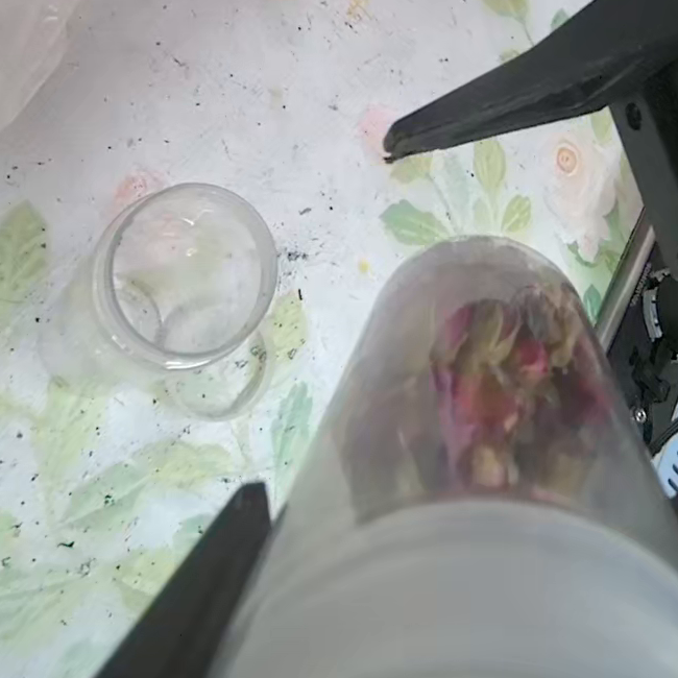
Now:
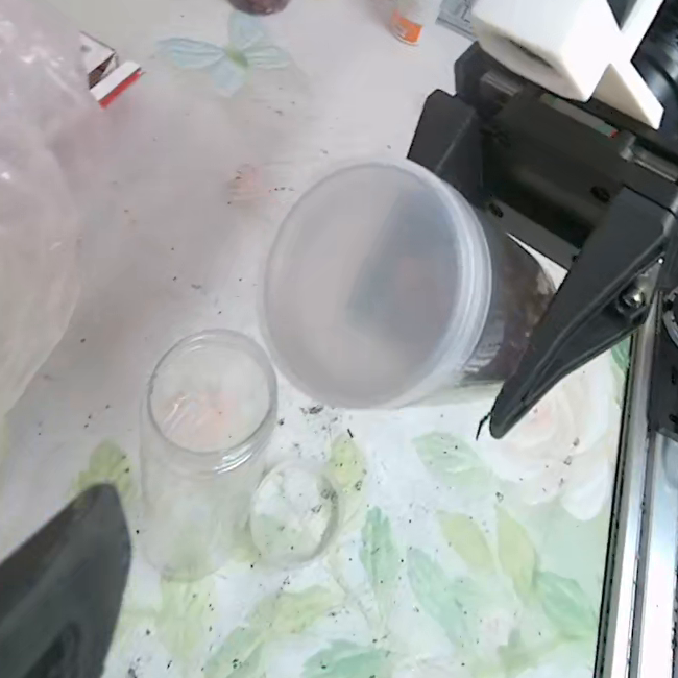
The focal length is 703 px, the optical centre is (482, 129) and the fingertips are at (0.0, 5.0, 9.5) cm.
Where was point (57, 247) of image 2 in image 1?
[52, 21]
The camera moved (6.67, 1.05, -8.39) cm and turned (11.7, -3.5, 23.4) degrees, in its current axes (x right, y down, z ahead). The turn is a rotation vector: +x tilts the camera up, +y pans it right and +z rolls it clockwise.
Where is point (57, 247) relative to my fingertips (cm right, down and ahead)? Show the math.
In image 1: (52, 21)
Lens distortion: small, but non-square pixels can throw off triangulation
Depth ≈ 25.7 cm
Right of the camera ≈ -15.5 cm
Down from the camera ≈ 4.1 cm
Offset = (right, down, depth) - fingertips = (-15.5, 4.1, 25.7) - (0.0, 5.0, 9.5) = (-15.5, -0.9, 16.2) cm
If I closed now, would that point be between the fingertips? no
